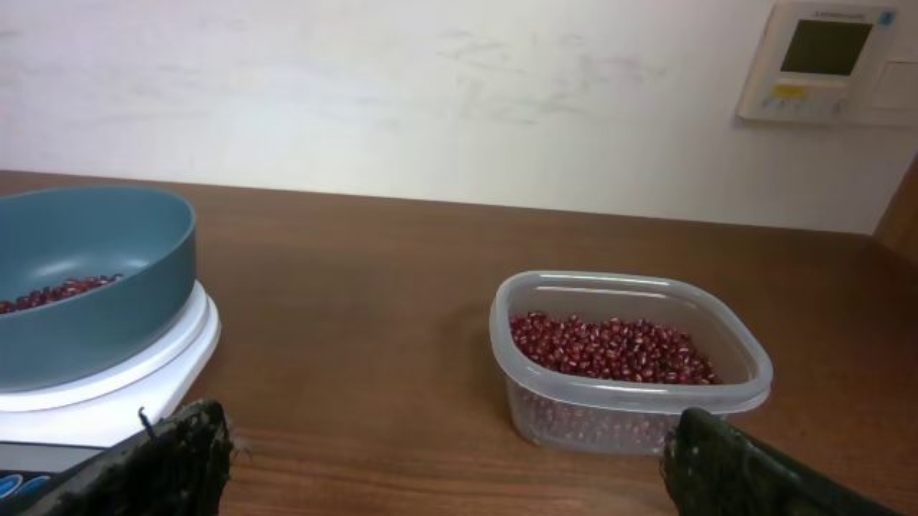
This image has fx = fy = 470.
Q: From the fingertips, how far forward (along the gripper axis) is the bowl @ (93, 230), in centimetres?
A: Close to 25.4 centimetres.
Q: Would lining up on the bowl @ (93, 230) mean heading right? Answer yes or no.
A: No
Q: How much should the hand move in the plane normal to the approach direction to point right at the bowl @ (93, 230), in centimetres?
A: It's 27.7 centimetres to the left and 5.6 centimetres down in the gripper's frame.
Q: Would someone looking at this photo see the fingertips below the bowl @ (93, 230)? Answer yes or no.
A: Yes.
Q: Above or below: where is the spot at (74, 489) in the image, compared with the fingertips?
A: In the image, the spot at (74, 489) is below the fingertips.
